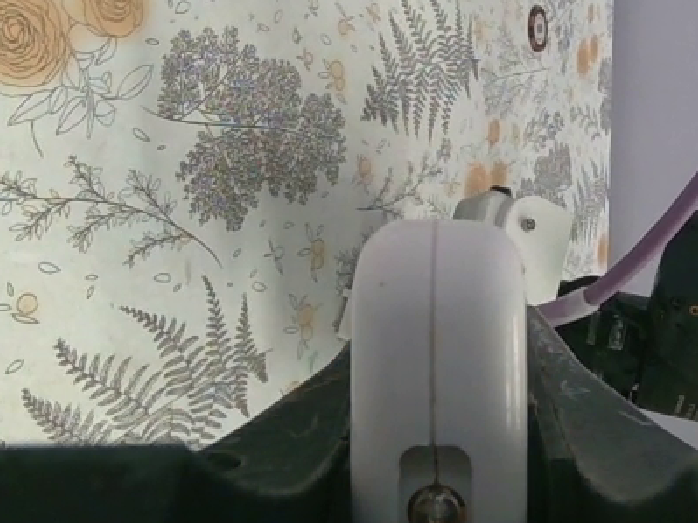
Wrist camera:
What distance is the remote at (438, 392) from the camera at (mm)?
approximately 67mm
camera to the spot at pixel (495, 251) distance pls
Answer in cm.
approximately 7.0cm
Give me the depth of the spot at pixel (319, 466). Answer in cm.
approximately 7.6cm
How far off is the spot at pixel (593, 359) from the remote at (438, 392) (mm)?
approximately 311mm
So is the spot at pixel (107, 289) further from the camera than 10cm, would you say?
yep
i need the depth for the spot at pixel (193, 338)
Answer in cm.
approximately 34.6cm
